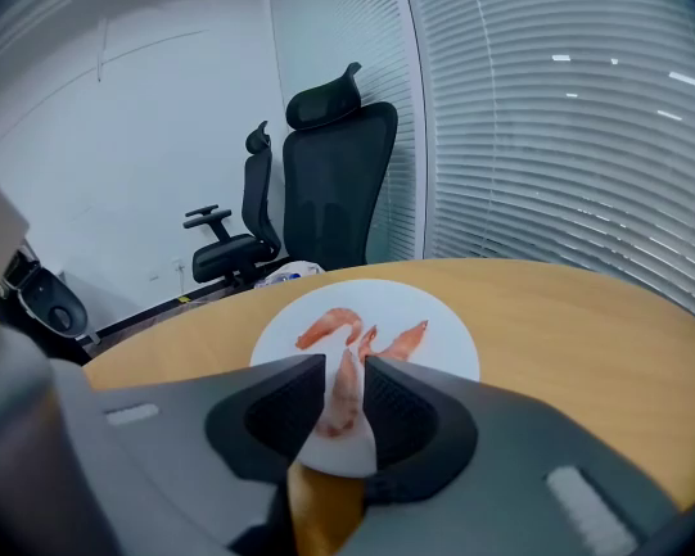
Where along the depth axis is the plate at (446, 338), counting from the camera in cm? 13.0
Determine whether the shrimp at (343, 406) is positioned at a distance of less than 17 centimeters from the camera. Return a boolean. true
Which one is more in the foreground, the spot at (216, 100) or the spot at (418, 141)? spot at (418, 141)
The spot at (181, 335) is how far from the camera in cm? 16.7
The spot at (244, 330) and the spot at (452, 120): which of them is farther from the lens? spot at (452, 120)
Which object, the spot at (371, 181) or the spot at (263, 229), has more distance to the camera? spot at (263, 229)
